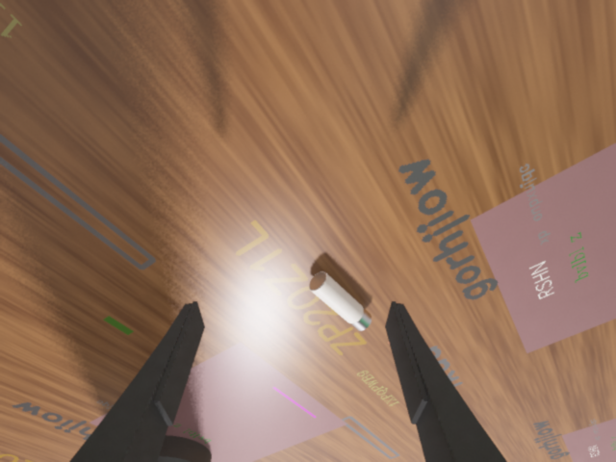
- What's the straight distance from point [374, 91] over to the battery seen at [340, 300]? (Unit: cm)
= 11.7
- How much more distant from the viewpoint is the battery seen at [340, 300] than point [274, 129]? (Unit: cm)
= 4.3
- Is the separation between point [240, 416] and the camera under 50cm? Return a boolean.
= true
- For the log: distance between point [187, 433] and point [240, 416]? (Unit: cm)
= 5.9
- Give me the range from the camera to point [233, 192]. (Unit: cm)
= 15.3
